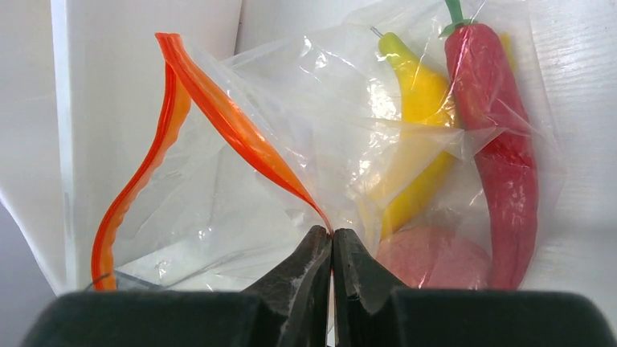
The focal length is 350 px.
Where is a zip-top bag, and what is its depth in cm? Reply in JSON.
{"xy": [241, 217], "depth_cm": 34.5}
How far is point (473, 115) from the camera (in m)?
0.191
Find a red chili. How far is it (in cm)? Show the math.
Location: (499, 144)
Endpoints: (474, 23), (523, 278)
Span in pixels = sqrt((523 - 474)**2 + (278 - 23)**2) = 260 px
Actual span ~ 14.5 cm
Distance from the camera = focal length * actual span / span in pixels = 350 * 14.5 / 260 = 19.5 cm
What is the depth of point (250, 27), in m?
0.308
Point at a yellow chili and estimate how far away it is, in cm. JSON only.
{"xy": [414, 136], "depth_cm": 21.0}
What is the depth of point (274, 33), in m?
0.291
